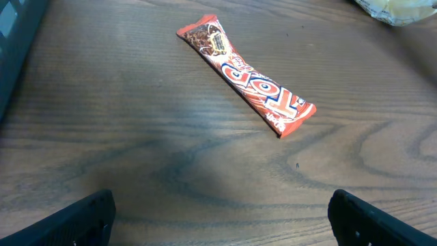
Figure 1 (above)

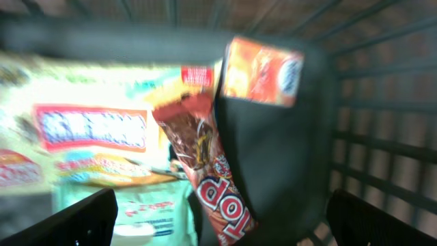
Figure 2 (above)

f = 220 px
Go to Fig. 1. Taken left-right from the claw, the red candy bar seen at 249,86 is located 1.2 inches right.
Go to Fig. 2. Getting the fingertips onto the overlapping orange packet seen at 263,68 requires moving 1.8 inches right, 0.8 inches up and 6.5 inches forward.
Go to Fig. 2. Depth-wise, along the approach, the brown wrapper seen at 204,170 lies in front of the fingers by 3.7 inches.
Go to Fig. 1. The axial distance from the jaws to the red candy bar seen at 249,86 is 6.2 inches.
